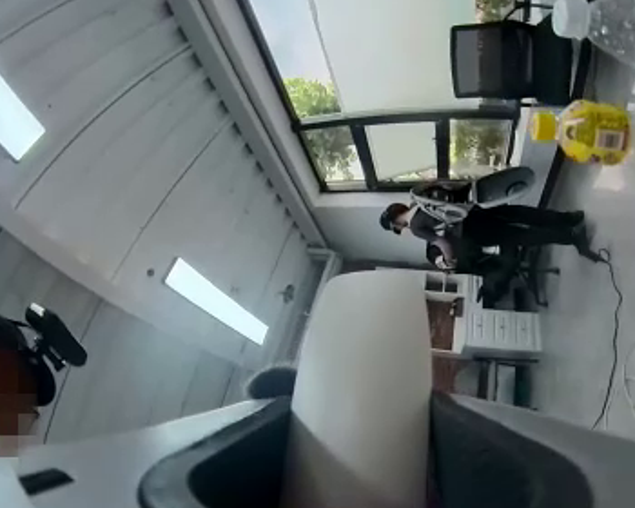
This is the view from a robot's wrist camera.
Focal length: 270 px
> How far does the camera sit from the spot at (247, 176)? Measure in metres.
2.807 metres
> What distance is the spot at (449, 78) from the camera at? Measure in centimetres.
192.6 centimetres
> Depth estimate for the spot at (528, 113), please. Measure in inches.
63.3 inches
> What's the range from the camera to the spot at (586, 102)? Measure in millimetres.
171 millimetres
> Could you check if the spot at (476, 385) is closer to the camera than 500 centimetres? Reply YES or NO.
YES
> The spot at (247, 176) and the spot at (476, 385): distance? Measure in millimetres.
3338 millimetres
